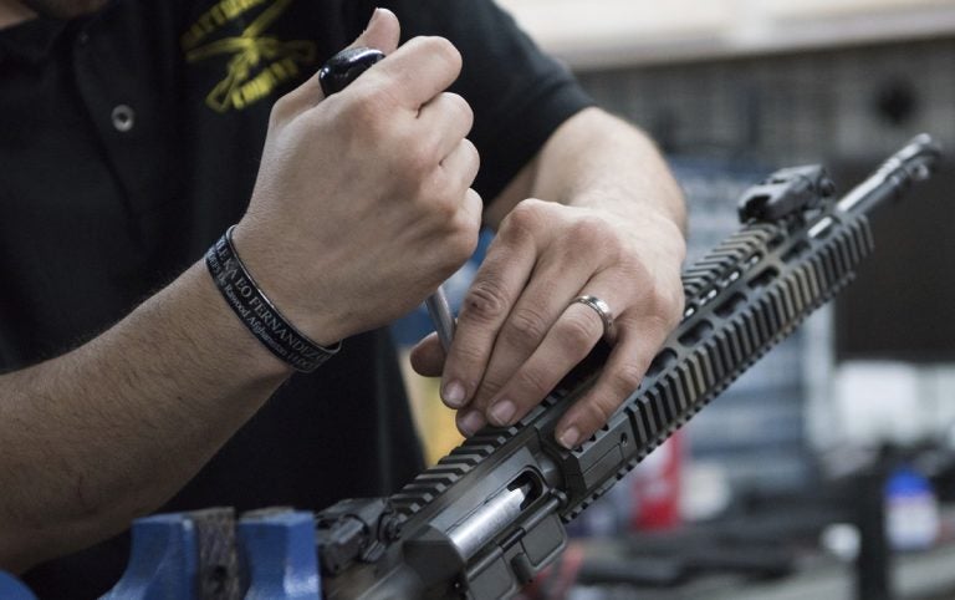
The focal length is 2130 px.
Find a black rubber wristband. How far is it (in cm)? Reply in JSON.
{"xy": [261, 310], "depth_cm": 83.4}
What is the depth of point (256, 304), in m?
0.834
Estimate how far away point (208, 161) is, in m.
1.044
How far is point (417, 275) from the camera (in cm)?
84.3
